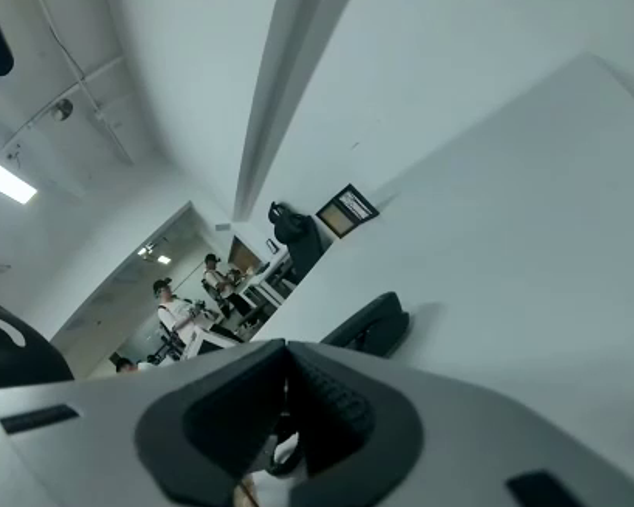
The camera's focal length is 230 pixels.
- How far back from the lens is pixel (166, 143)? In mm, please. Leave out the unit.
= 2103
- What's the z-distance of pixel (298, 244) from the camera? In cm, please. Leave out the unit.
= 132.1
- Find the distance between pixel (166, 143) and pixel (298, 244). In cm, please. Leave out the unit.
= 206.9
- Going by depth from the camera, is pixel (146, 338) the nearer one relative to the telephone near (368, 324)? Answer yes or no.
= No
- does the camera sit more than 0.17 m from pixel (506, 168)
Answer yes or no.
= Yes
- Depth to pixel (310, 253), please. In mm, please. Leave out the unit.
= 1193
